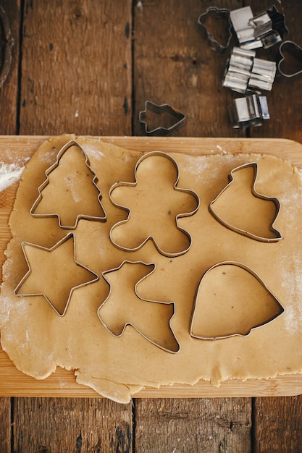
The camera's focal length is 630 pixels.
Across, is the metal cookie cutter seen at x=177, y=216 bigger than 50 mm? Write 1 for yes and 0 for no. 1
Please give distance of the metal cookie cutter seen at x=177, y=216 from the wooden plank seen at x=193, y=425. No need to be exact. roughly 207 mm
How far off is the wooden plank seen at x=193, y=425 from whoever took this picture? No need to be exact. roughly 616 mm
